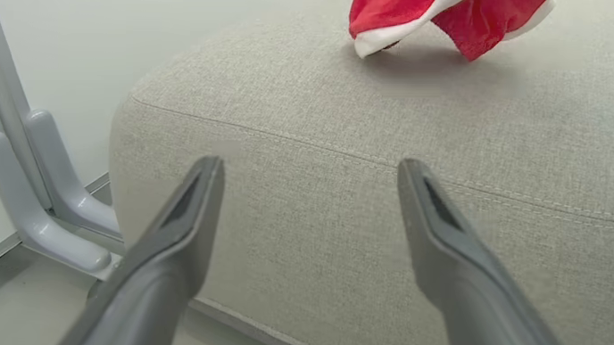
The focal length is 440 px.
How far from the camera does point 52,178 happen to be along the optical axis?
2.138 feet

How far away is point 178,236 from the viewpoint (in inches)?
3.20

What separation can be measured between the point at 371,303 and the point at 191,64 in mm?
301

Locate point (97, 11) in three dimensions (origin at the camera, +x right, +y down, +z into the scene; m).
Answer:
(-0.330, -0.256, 0.668)

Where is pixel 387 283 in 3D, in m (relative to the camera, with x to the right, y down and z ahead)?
(0.064, 0.086, 0.349)

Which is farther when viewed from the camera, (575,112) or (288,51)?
(288,51)

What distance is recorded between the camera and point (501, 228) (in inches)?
12.08

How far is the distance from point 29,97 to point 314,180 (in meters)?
0.48

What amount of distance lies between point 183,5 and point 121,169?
1.667 ft

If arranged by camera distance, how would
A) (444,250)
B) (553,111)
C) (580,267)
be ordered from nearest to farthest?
(444,250) < (580,267) < (553,111)

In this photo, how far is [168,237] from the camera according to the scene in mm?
82

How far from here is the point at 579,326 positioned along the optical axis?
30.1cm

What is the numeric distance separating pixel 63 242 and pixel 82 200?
0.288 ft

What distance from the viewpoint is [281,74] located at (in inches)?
16.50

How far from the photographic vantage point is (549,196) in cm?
30.3

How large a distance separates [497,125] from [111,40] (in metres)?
0.63

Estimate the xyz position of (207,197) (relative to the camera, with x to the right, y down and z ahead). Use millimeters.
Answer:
(-21, 5, 94)

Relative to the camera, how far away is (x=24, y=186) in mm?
617

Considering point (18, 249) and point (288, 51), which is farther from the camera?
point (18, 249)

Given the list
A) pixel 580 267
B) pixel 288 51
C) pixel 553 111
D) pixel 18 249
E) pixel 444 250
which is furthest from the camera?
pixel 18 249

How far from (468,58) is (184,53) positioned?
0.31 m

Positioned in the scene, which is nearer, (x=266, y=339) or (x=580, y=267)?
(x=580, y=267)

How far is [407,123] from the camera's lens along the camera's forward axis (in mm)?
353
